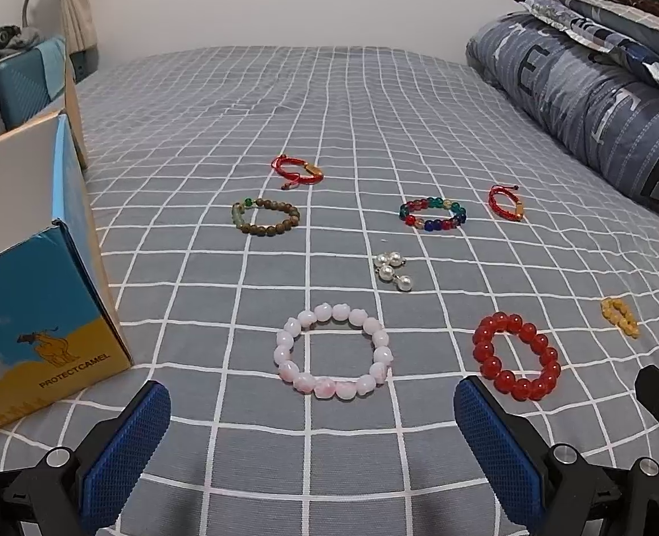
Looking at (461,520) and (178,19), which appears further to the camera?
(178,19)

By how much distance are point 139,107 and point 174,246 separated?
2.103 feet

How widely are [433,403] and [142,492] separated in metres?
0.17

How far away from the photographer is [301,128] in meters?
0.56

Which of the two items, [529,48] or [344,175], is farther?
[529,48]

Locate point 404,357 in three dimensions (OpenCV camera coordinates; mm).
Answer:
(48, 56, 215)

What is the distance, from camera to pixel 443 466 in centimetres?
15.5

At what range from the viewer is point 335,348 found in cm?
21.7

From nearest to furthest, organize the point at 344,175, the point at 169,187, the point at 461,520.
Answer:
the point at 461,520
the point at 169,187
the point at 344,175

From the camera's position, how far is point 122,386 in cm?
18.0

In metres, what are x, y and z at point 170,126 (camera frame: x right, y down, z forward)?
(-0.294, -0.271, 0.572)

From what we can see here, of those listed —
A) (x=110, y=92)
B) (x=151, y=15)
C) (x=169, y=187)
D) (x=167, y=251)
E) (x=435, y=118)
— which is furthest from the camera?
(x=151, y=15)

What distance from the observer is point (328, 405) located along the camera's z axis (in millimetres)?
184

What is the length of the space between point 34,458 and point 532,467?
244 mm

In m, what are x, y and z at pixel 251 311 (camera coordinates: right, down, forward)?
(-0.054, 0.029, 0.235)

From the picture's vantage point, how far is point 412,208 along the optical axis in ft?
1.16

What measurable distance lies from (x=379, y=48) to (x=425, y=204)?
986 millimetres

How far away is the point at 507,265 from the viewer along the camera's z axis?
295 mm

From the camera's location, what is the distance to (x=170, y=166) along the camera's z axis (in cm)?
41.4

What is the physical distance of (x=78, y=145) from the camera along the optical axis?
13.70 inches

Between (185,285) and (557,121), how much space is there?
866mm

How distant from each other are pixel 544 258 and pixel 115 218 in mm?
441

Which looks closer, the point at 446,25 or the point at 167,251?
the point at 167,251
